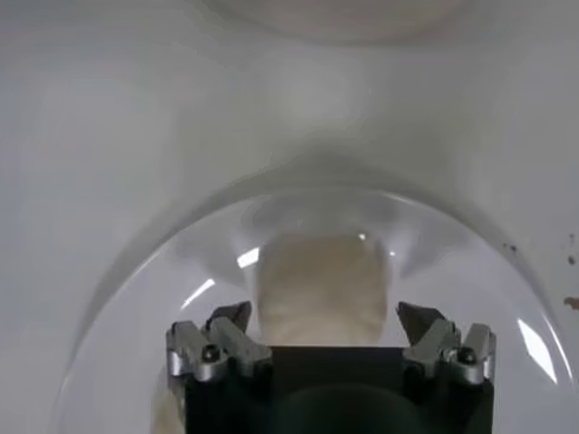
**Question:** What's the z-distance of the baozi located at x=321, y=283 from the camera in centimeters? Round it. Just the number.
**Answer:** 24

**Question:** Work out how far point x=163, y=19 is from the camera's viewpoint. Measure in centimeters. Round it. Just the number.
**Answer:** 27

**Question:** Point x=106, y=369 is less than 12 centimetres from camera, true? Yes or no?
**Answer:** no

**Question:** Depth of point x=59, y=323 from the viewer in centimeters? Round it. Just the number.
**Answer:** 25

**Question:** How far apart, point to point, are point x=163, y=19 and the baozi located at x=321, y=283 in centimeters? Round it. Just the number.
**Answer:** 21

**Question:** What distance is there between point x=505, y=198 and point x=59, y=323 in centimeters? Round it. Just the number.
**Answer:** 31

